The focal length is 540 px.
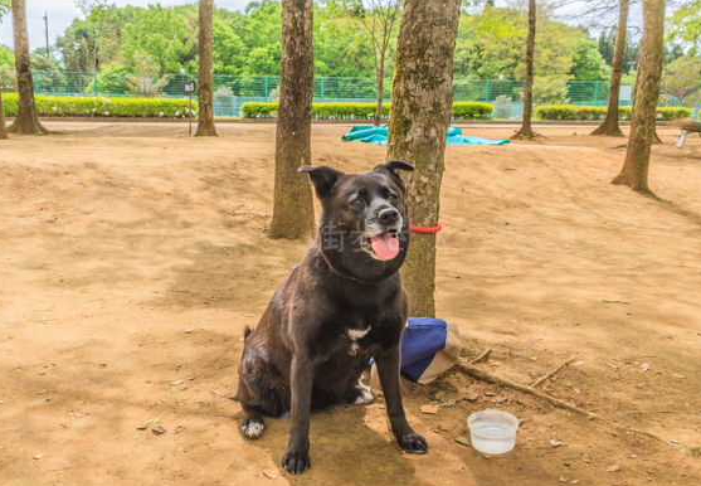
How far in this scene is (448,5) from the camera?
3.76 metres

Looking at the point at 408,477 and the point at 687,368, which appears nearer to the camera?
the point at 408,477

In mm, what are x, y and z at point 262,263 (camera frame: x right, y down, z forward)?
(-1241, 292, 7615)

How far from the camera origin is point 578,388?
149 inches

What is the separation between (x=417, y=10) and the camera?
3.81 metres

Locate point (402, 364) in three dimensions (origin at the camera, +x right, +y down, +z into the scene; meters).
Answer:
(0.37, 0.86, 3.80)

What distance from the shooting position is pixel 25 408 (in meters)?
3.44

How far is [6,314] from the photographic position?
511cm

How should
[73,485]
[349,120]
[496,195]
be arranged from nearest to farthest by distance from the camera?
[73,485] < [496,195] < [349,120]

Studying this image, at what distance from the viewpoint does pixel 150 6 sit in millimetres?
61371

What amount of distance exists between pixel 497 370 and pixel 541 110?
111 feet

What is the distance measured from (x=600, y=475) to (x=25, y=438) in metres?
3.17

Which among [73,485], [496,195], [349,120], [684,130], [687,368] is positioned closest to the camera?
[73,485]

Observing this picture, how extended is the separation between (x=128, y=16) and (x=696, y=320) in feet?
281

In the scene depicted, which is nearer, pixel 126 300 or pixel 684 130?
pixel 126 300

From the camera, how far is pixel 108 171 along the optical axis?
9.89 m

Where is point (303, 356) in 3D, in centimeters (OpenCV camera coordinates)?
(-25, 61, 288)

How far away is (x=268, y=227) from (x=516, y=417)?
20.6ft

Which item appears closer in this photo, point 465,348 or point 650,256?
point 465,348

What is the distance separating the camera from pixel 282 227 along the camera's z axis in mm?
8569

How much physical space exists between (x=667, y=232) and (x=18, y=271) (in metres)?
10.6

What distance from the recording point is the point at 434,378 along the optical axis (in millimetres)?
3861

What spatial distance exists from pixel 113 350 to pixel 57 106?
28224 millimetres
